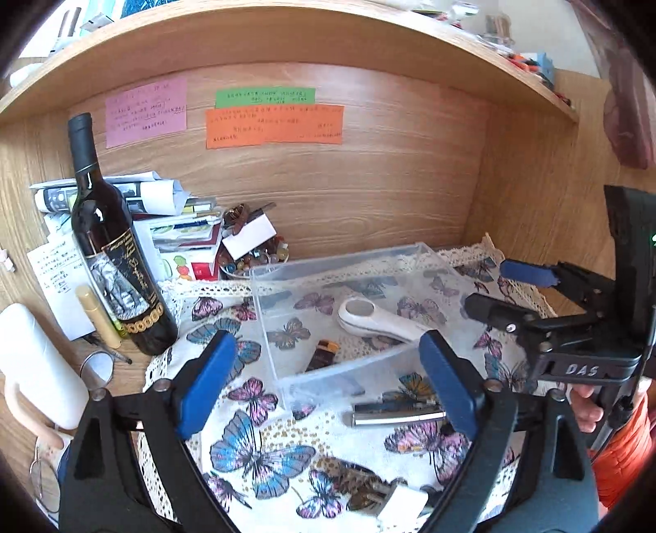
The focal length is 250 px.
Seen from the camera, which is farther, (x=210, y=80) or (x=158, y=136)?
(x=158, y=136)

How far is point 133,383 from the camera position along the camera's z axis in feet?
0.71

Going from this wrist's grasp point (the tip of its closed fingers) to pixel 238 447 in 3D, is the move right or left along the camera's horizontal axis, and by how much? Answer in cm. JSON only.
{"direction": "left", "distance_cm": 8.4}

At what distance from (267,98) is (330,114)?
0.324 feet

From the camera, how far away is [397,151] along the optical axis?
397 millimetres

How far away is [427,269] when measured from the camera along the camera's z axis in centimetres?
36.3

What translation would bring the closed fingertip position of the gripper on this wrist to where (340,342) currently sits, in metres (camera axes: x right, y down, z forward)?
(0.015, 0.060, 0.168)

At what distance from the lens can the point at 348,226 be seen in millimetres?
458

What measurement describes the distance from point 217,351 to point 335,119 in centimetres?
36.3

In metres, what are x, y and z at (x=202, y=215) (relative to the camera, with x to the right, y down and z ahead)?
(-0.159, -0.063, 0.286)

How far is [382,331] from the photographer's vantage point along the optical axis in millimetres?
289

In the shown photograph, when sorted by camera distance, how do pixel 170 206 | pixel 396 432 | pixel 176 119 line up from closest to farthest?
1. pixel 396 432
2. pixel 170 206
3. pixel 176 119

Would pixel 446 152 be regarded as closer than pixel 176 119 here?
No

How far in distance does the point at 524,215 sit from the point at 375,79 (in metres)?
0.35

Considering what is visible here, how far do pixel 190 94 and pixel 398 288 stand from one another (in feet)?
1.44

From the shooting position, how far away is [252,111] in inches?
11.92

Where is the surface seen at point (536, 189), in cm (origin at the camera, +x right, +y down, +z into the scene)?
(36.7, -13.4, 31.8)

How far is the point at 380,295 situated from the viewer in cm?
37.8

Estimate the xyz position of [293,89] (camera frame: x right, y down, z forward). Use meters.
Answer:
(-0.051, -0.254, 0.298)

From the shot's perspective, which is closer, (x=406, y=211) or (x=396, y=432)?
(x=396, y=432)

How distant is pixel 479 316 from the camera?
141 millimetres

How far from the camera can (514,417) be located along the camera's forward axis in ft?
0.16

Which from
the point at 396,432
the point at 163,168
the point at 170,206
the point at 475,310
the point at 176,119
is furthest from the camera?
the point at 163,168

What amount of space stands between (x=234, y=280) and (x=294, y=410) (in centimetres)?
20.0

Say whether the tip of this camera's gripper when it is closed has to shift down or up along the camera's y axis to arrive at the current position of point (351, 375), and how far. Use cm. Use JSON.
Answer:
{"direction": "down", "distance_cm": 6.2}

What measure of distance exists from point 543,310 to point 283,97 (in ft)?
1.82

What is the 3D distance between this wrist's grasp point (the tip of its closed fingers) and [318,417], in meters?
0.14
